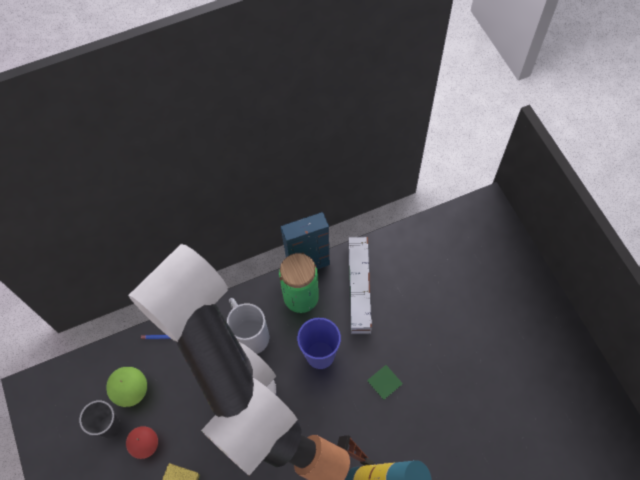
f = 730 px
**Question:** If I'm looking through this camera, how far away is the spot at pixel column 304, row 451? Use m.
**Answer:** 1.11

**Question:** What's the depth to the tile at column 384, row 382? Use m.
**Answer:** 1.48

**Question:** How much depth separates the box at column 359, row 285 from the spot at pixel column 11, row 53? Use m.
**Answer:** 1.12

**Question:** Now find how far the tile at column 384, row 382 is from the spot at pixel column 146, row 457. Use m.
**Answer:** 0.49

